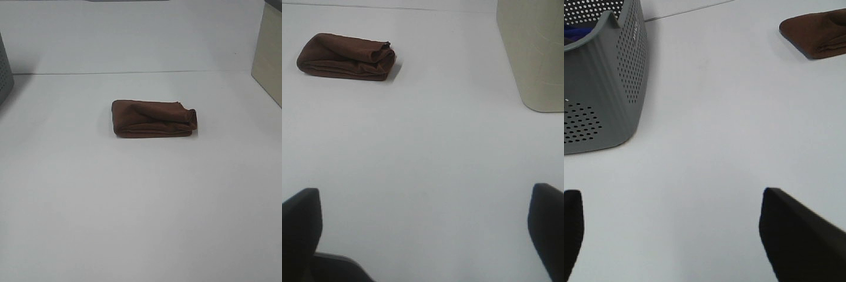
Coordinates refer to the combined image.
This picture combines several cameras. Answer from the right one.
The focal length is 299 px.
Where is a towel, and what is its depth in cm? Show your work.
Pixel: (827, 33)
Endpoints: (821, 12), (828, 57)
Span in the image = √((828 − 821)² + (57 − 12)²) = 46 px
True span ≈ 8.0 cm
Distance = focal length × true span ÷ span in the image = 299 × 8.0 ÷ 46 = 52.0 cm
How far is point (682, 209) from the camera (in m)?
0.39
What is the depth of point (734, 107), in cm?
48.6
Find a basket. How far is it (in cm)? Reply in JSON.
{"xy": [581, 113], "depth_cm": 38.4}
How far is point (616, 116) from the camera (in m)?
0.41
